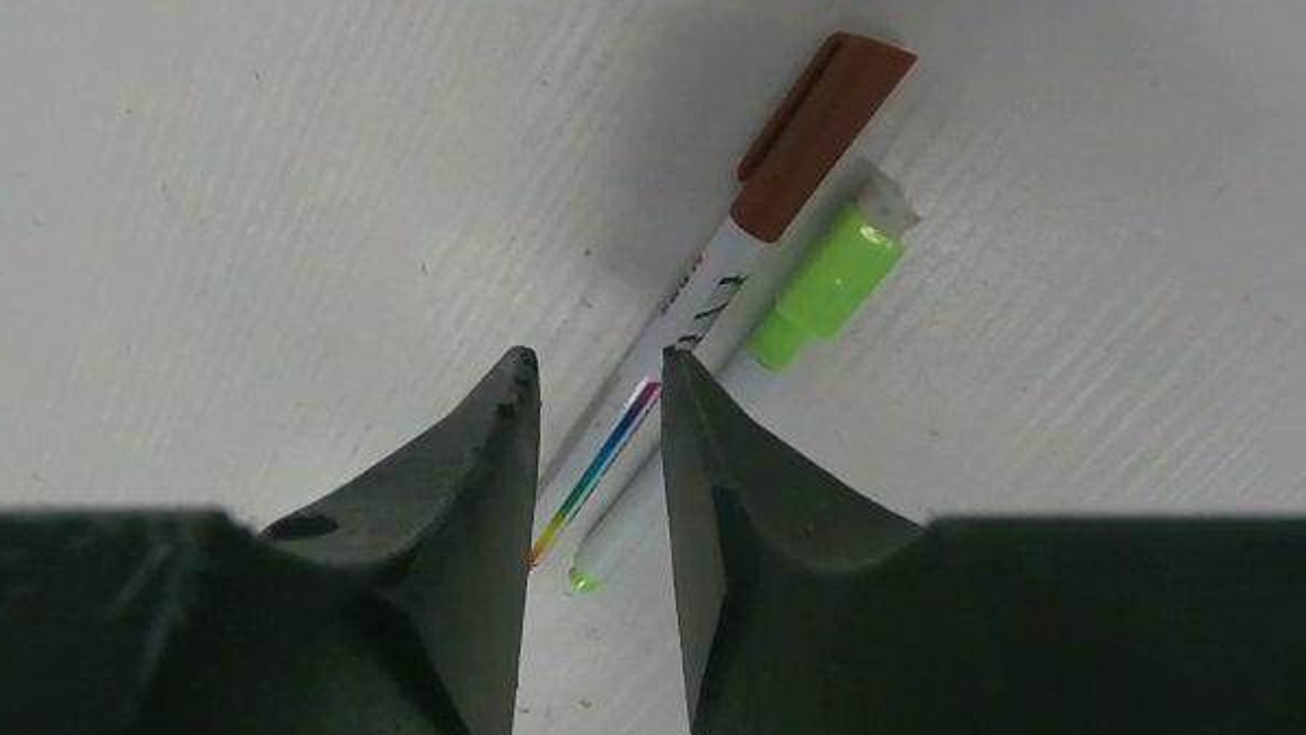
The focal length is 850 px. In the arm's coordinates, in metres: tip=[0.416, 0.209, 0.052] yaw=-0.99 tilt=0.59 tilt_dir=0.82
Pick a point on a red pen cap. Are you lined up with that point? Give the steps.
Red pen cap: pixel (852, 77)
Spot straight below the gripper: (625, 302)
Gap right in the picture: about 0.041 m
Gap up in the picture: about 0.048 m
Picture right, in the arm's axes = (cos(yaw), sin(yaw)) = (cos(-0.99), sin(-0.99)) = (0.549, -0.836)
Picture up, in the arm's axes = (-sin(yaw), cos(yaw)) = (0.836, 0.549)
Move = gap right * picture right + gap up * picture up = 0.041 * (0.549, -0.836) + 0.048 * (0.836, 0.549) = (0.063, -0.008) m
Target = tip + move = (0.416, 0.209) + (0.063, -0.008) = (0.479, 0.201) m
Length of the move = sqrt(0.063^2 + (-0.008)^2) = 0.064 m
Lined up (within 0.02 m)? 0.064 >= 0.02, so no
